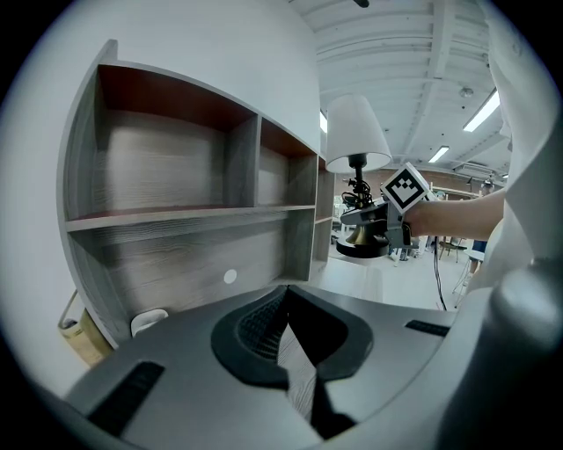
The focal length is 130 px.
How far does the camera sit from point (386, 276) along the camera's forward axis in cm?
177.3

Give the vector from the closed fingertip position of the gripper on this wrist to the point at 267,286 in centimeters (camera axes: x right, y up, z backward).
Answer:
(-7.5, -21.7, -43.0)

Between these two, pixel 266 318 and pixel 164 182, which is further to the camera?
pixel 164 182

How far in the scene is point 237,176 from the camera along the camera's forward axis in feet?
0.990

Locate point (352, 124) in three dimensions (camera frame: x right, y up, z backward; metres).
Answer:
(0.143, 0.206, -0.219)

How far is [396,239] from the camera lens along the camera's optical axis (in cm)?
22.9

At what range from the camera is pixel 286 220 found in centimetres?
60.0

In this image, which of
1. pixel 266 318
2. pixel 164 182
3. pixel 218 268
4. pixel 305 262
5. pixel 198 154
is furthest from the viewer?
pixel 305 262

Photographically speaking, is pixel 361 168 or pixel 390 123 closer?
pixel 361 168

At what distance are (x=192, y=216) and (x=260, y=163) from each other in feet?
1.078

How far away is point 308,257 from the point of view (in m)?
0.568

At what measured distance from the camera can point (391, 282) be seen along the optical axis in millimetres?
1602

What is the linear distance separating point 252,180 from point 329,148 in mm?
187

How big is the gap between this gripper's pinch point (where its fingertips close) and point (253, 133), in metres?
0.297

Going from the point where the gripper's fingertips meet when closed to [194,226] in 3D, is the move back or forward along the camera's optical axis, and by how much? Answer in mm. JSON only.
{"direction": "forward", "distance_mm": 178}

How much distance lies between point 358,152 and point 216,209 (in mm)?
281

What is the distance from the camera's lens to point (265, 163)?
0.452m

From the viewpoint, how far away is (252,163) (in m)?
0.264

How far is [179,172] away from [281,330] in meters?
0.350

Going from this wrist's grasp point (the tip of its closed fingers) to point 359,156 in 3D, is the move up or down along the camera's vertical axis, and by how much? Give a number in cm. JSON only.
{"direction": "up", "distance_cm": 20.3}

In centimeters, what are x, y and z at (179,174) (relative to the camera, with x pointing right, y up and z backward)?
(-23.8, 11.3, -24.8)

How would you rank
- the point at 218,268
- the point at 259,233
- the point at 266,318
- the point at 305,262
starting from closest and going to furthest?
the point at 266,318 → the point at 218,268 → the point at 259,233 → the point at 305,262

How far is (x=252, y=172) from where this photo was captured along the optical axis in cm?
26.7

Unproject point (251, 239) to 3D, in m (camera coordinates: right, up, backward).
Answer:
(-0.112, -0.055, -0.452)

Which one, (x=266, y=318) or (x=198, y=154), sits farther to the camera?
(x=198, y=154)

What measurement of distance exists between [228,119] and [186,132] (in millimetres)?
105

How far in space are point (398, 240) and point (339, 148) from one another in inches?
9.05
